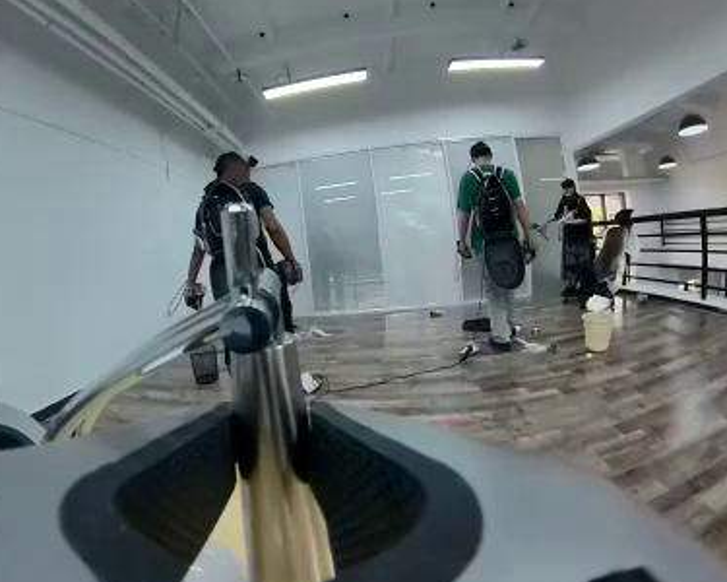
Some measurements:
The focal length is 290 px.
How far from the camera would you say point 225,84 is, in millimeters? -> Roughly 3293 mm from the viewpoint.
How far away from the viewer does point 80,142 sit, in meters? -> Looks like 1.525 m.
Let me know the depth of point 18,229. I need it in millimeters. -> Point 18,229 sits about 1041 mm away.
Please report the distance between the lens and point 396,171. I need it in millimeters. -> Approximately 4229 mm.
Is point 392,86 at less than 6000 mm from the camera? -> Yep.
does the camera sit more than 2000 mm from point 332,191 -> Yep.
